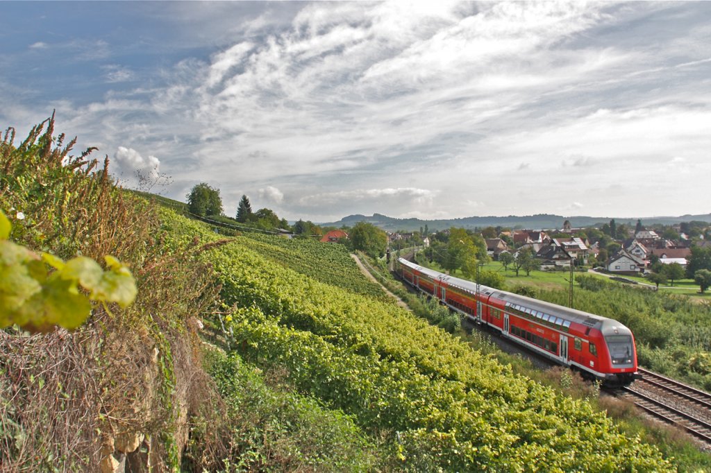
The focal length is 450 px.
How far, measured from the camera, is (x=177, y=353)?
5125mm

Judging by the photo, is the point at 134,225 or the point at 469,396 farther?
the point at 469,396

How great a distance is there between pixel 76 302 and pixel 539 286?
65150mm

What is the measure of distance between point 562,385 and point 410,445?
10137 mm

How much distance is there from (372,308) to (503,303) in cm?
958

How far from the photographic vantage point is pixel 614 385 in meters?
16.8

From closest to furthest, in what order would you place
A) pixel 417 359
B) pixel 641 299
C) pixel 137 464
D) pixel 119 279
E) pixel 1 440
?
pixel 119 279 < pixel 1 440 < pixel 137 464 < pixel 417 359 < pixel 641 299

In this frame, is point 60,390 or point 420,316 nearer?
point 60,390

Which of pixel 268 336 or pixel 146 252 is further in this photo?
pixel 268 336

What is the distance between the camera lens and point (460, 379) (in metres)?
10.7

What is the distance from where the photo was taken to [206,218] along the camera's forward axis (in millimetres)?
50750

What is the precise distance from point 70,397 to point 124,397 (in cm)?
52

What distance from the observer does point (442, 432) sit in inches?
304

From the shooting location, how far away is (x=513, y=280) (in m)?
68.8

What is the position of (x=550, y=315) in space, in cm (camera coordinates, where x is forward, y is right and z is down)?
(1945, 849, 344)

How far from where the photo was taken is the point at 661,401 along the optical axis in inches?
666

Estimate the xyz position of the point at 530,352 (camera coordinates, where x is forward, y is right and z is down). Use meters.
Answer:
(22.12, 8.66, 5.77)

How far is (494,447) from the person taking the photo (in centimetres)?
764

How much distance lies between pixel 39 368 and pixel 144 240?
1.94 meters

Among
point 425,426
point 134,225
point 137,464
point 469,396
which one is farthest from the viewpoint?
point 469,396

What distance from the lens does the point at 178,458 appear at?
16.1 ft

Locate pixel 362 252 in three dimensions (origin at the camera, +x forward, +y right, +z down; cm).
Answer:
(7956, 118, 279)

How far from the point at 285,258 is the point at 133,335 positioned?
2769 centimetres
